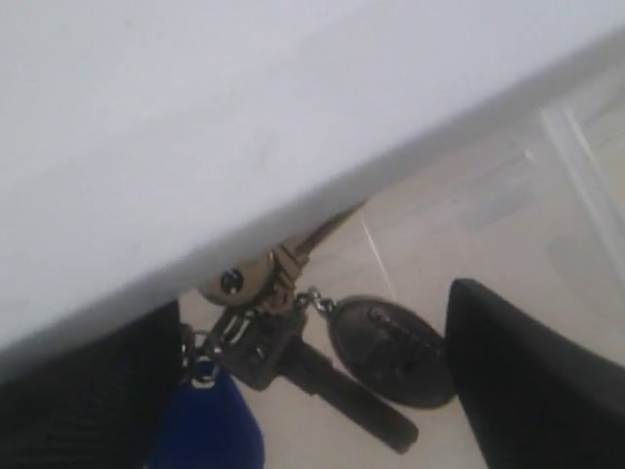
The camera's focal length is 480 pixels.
Q: Find the depth of the spot at pixel (508, 82).
[A] 3.0 inches
[B] 1.5 inches
A: A
Q: Find the depth of the spot at pixel (91, 237).
[A] 3.0 inches
[B] 4.4 inches
A: A
Q: Find the depth of the spot at pixel (331, 166).
[A] 13.2 inches
[B] 27.6 inches
[C] 6.3 inches
[D] 3.0 inches
A: D
